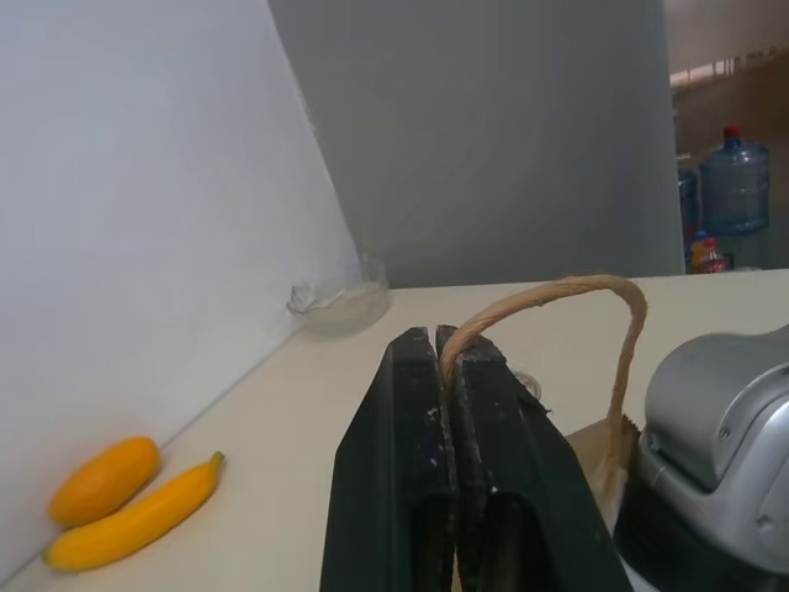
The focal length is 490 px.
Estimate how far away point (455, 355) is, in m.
0.079
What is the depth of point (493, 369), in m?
0.075
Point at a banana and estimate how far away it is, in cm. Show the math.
Pixel: (91, 545)
Endpoints: (132, 505), (151, 542)
Apparent size = √((151 - 132)² + (542 - 505)²) = 42 px
True size ≈ 4.1 cm
Distance = focal length × true size / apparent size = 490 × 4.1 / 42 = 47.8 cm
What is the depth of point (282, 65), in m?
0.813
